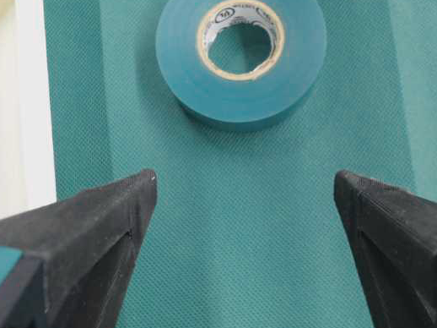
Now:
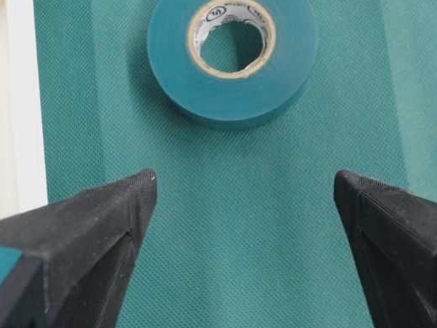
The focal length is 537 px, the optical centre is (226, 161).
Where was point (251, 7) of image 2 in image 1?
[260, 8]
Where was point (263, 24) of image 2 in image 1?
[272, 26]
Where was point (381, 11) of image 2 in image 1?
[389, 13]
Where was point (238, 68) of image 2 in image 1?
[246, 70]
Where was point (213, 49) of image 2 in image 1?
[221, 50]
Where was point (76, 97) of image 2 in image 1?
[84, 97]
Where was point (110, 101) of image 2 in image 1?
[118, 101]
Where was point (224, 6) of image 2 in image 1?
[233, 8]
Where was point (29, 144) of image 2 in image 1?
[39, 144]
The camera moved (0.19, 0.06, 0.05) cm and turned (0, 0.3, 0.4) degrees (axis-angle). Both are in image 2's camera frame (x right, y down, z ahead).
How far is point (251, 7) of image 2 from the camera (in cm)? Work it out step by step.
Same point in image 1: (260, 8)
Lens distortion: small
Corrected for the turn = (260, 8) rotated by (0, -0.3, -0.4) degrees = (256, 8)
Disparity in x = 256 - 251 = 5 px, too small to triangulate
Depth by eye ≈ 22.9 cm
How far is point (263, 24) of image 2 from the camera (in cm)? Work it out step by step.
Same point in image 1: (272, 26)
Lens distortion: small
Corrected for the turn = (272, 26) rotated by (0, -0.3, -0.4) degrees = (268, 26)
Disparity in x = 268 - 263 = 5 px, too small to triangulate
Depth by eye ≈ 23.0 cm
